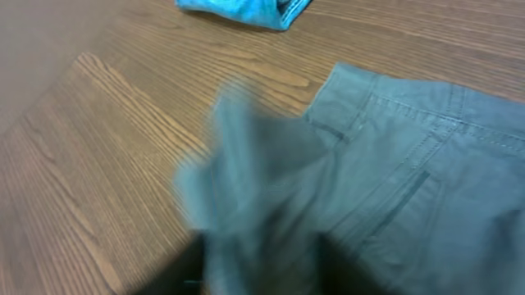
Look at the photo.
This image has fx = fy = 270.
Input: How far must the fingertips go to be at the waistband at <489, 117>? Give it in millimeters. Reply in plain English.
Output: I'd put it at 196 mm.
